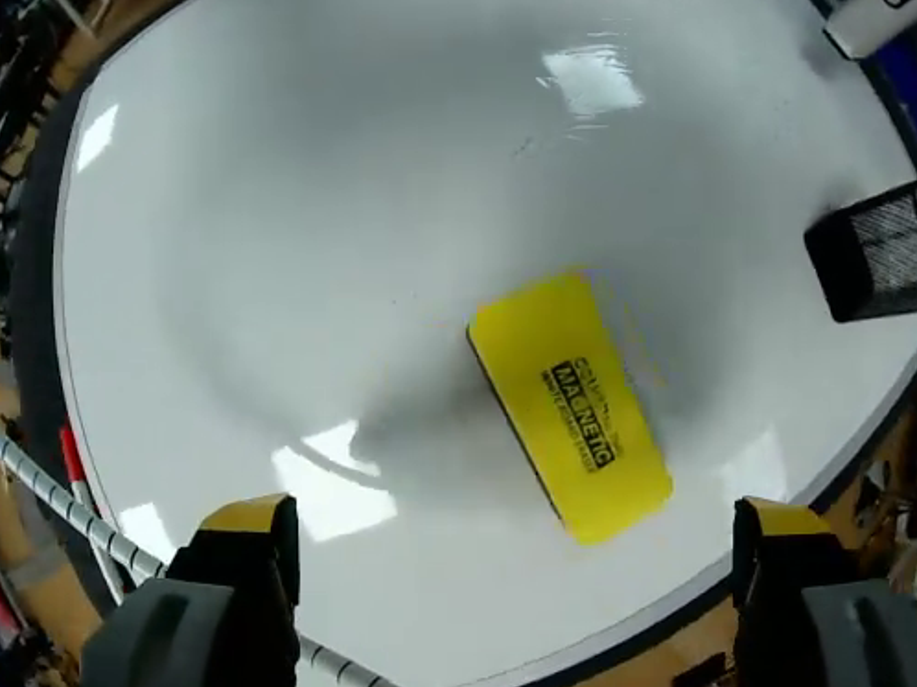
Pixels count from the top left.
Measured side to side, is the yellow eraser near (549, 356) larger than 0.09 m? no
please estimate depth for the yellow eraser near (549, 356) 0.148 m
